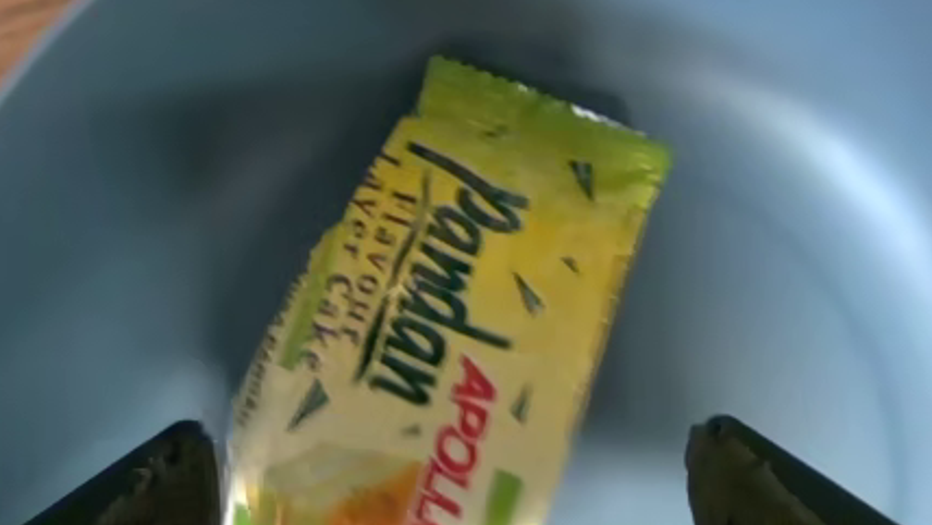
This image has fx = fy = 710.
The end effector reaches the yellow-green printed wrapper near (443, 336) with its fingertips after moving 0 millimeters to the right, 2 millimeters up and 24 millimeters forward.
